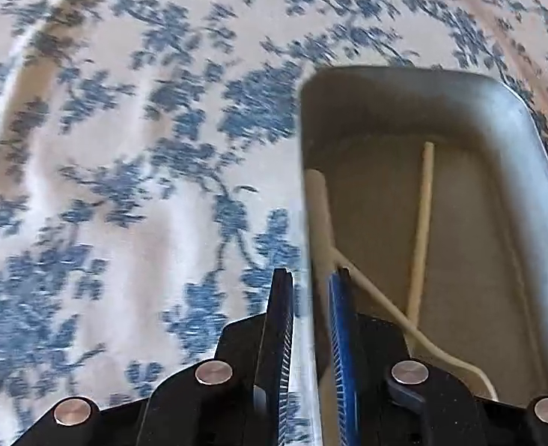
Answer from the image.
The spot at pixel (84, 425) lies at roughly 7cm from the camera.
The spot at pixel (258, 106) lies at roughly 28cm from the camera.
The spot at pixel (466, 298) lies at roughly 22cm from the camera.
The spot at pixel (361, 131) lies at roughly 26cm from the camera.
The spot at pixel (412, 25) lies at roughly 32cm from the camera.
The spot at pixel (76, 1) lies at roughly 33cm from the camera.
